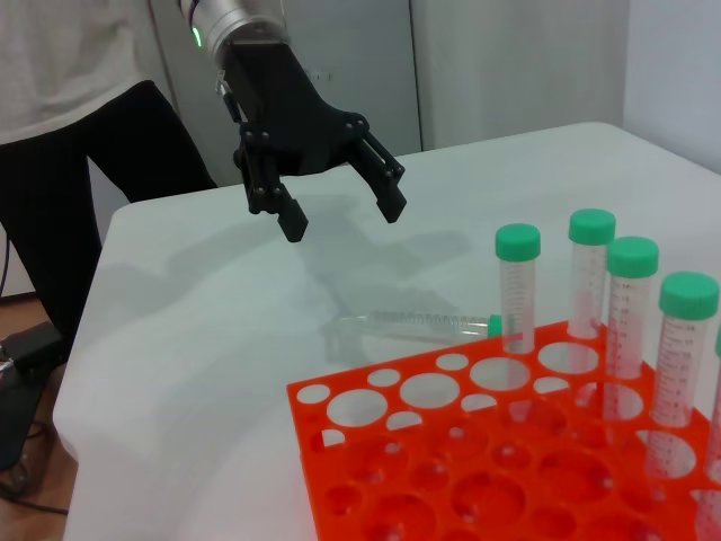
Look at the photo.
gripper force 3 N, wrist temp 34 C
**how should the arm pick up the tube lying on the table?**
Grip it lightly around the middle of the body so the clear plastic doesn't get squashed or roll away.

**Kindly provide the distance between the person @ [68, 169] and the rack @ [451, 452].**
about 1.156 metres

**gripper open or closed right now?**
It's open, with the two fingers spread apart.

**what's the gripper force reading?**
The gripper force reads 3 N.

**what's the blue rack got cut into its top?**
It's red, with round holes.

